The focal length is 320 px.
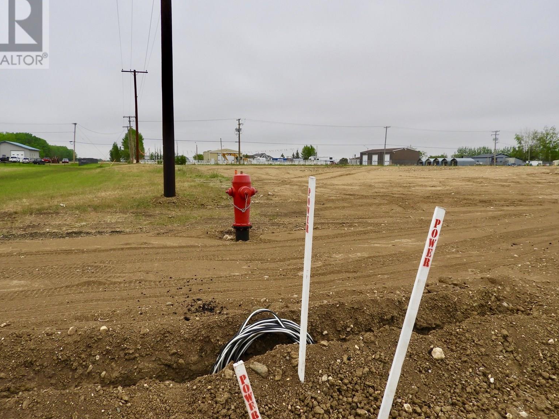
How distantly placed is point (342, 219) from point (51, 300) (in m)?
6.37

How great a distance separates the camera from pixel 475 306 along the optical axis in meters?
3.61

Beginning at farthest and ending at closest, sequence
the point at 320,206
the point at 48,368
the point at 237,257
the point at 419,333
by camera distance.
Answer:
the point at 320,206
the point at 237,257
the point at 419,333
the point at 48,368

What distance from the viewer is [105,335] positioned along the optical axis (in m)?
2.95

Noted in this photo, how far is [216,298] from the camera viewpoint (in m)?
3.76

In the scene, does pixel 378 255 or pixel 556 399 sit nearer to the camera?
pixel 556 399

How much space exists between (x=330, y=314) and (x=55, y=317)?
2.85 meters

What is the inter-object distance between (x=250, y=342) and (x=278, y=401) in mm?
694

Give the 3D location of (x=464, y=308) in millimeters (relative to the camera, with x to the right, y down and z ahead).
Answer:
(2031, 1089, 3572)

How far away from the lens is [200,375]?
2881mm

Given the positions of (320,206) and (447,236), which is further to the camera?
(320,206)

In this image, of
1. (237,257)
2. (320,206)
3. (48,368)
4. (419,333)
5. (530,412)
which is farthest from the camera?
(320,206)

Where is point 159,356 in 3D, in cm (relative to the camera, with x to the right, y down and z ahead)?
(-107, 132, 287)

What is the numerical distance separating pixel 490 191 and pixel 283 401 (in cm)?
1444

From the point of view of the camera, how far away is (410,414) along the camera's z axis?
218cm

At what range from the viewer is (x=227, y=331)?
10.3 ft

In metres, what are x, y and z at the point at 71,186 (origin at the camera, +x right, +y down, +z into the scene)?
(-10.46, -1.17, 15.98)

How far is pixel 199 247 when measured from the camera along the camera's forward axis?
5.73 meters

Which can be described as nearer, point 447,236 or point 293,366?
point 293,366

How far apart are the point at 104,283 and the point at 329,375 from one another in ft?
10.4

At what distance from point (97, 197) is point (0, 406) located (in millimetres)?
10726

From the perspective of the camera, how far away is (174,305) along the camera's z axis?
3.56 meters

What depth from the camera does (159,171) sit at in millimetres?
25955
